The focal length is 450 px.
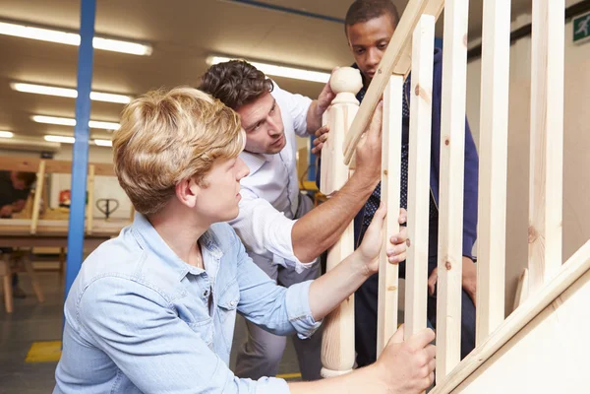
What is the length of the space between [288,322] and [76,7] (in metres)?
4.68

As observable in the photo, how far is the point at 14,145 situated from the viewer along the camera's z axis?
1359cm

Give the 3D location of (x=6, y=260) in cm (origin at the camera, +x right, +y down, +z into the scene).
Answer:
(-271, 60, 425)

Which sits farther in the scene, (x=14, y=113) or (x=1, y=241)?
(x=14, y=113)

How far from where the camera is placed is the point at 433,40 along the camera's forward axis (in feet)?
3.36

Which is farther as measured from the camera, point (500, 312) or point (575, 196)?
point (575, 196)

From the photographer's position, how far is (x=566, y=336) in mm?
703

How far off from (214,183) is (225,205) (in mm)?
58

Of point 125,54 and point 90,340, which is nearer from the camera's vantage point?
point 90,340

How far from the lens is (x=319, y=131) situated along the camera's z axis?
4.71 ft

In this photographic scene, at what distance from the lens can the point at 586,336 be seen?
685 millimetres

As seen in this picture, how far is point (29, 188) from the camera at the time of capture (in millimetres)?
5309

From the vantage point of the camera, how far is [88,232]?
4.09 m

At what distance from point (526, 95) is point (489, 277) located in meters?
2.14

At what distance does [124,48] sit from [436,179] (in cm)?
549

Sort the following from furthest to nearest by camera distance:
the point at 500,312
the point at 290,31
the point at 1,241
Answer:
the point at 290,31 → the point at 1,241 → the point at 500,312

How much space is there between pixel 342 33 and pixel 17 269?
439 cm

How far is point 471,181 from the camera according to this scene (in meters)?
1.47

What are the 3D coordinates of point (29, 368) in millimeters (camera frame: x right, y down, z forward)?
(-1623, 1051, 2771)

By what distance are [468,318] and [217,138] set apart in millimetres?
1000

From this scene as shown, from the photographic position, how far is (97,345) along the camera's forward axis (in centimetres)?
96

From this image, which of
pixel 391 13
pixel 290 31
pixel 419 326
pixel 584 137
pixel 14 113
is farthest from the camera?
pixel 14 113

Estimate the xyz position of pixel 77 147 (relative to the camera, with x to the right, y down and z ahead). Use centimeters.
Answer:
(-149, -34, 309)
